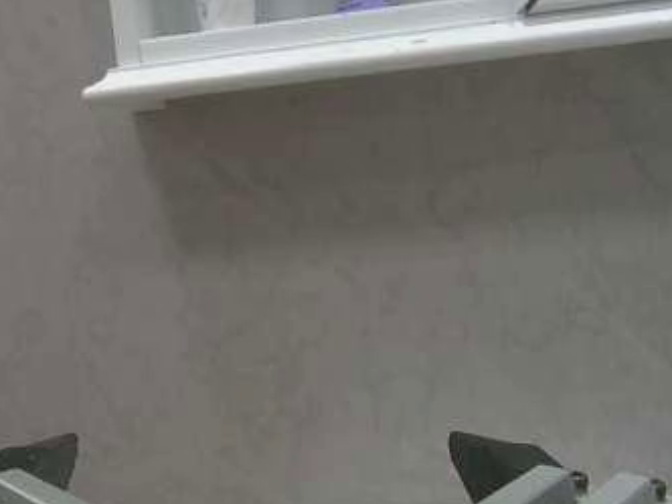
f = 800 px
**Question:** How far is point (549, 409) located from point (411, 413)? (in cm)
**Answer:** 11.1 cm

**Question:** Quick one: how much further out is point (195, 260) than point (290, 33)? (in cm)
**Answer:** 12.6 cm

**Question:** Determine whether point (411, 413) is located at a distance greater than 39 cm from the camera. Answer yes or no.
**Answer:** yes

**Question:** dist point (373, 464) to point (290, 33)? (in cm)
**Answer:** 36.6 cm

